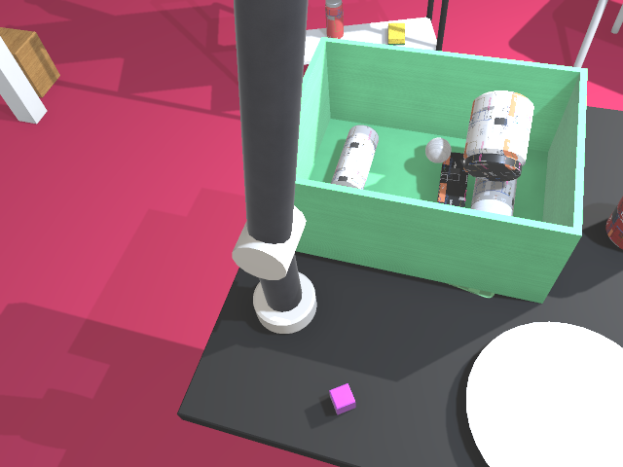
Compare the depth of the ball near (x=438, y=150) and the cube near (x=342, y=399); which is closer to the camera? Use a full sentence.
Of the cube near (x=342, y=399) and the ball near (x=438, y=150), the one nearer the lens is the cube.
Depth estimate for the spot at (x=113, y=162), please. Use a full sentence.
The depth of the spot at (x=113, y=162) is 83.5 inches.
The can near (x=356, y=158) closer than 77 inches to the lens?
Yes
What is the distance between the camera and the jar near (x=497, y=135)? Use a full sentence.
From the lens, the jar near (x=497, y=135) is about 29.8 inches away.
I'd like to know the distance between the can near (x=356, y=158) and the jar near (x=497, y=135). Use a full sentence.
A string stretched from the can near (x=356, y=158) to the jar near (x=497, y=135) would measure 8.8 inches.
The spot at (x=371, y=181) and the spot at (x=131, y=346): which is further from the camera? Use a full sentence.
Of the spot at (x=371, y=181) and the spot at (x=131, y=346), the one sitting further away is the spot at (x=131, y=346).
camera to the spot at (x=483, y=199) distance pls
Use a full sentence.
The camera's distance to the spot at (x=483, y=199) comes out to 32.0 inches.
